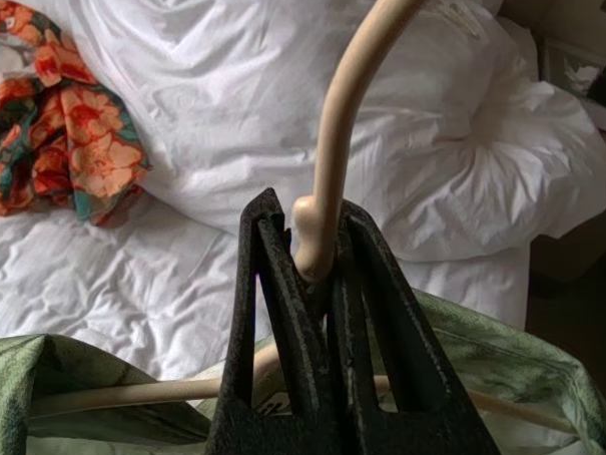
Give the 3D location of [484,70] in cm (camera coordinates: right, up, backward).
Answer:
(28.2, 24.6, -103.4)

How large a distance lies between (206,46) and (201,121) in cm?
9.8

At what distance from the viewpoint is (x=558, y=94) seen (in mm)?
1139

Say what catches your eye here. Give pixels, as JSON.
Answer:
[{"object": "cream hanger", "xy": [365, 56]}]

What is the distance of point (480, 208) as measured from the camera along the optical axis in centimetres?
96.1

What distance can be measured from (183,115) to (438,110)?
0.355 metres

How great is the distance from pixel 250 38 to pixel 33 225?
38.9cm

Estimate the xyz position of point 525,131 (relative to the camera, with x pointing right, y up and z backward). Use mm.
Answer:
(358, 155, -1074)

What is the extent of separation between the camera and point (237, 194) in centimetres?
88.8

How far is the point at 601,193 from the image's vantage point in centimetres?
114.6

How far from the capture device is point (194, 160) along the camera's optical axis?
0.878 m

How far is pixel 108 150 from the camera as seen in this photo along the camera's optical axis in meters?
0.856

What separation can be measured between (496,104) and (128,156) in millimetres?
599

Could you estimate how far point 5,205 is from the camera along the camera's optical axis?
848 millimetres

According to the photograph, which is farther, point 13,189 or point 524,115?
point 524,115

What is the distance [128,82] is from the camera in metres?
0.895

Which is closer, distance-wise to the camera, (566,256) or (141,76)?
(141,76)

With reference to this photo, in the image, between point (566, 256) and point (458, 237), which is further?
point (566, 256)
